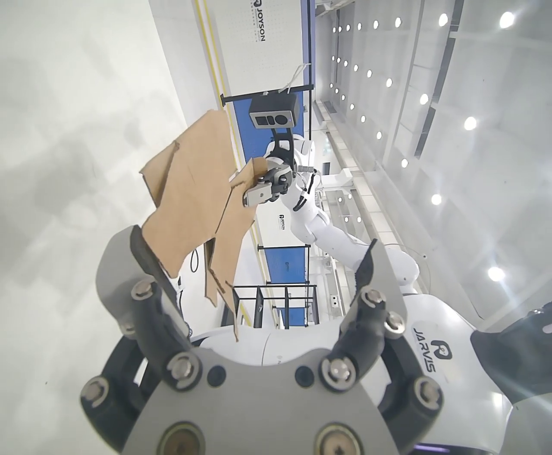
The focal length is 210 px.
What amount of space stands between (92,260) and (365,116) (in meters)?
6.838

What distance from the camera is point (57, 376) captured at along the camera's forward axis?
21.0cm

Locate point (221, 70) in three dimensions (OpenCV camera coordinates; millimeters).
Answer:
(-534, -2025, 2526)

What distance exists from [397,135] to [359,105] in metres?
1.662

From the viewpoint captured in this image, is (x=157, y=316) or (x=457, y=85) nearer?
(x=157, y=316)

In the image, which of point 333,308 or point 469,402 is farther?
point 333,308

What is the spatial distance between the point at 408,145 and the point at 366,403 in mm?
5751

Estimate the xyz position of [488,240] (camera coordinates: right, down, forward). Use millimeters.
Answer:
(3574, 144, 3032)

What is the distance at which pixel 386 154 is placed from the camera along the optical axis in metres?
5.045

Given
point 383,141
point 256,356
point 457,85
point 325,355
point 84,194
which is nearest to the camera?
point 325,355

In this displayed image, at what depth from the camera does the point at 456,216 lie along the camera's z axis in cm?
355.1

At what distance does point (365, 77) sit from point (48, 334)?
7.173 metres

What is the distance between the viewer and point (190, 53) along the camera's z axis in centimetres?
191.8

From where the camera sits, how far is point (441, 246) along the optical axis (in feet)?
12.894

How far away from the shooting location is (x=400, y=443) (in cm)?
4.8

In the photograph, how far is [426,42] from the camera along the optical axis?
3.441 m

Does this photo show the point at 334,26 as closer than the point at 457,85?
No

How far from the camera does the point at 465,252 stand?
3450 millimetres

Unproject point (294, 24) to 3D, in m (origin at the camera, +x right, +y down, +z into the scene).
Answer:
(0.338, -2.257, 2.116)

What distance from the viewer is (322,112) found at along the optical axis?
6495mm

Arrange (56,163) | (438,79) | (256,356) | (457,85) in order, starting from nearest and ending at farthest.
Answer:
(56,163)
(256,356)
(457,85)
(438,79)

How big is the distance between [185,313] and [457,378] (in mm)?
1693

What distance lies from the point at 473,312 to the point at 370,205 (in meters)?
3.198
